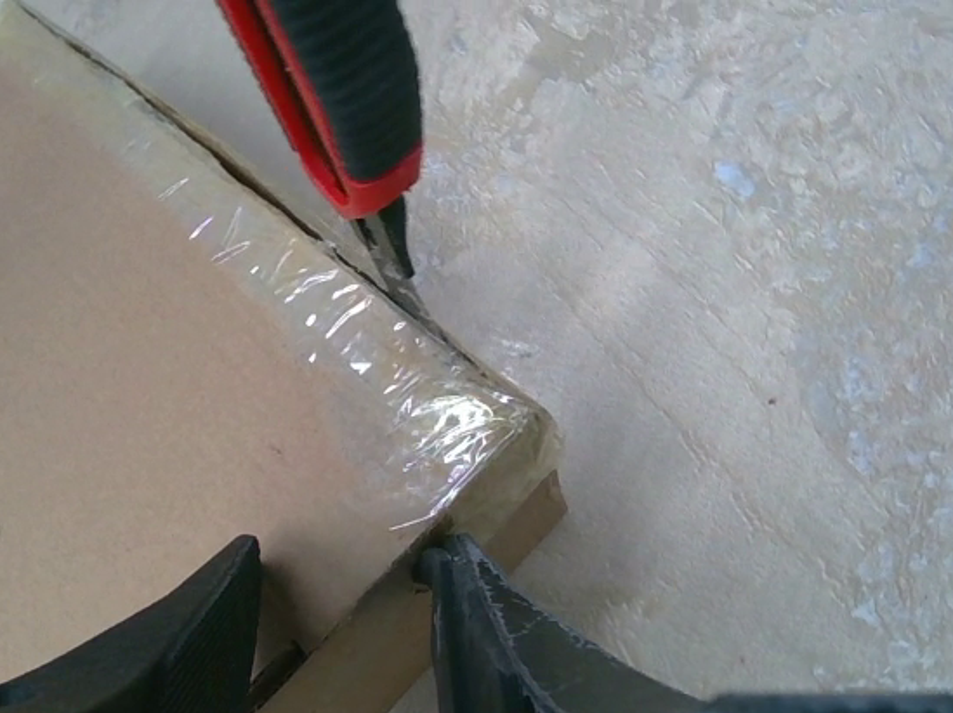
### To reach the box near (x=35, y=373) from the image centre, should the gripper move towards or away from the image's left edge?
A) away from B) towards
B

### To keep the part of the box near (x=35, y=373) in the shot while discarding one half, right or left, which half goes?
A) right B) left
A

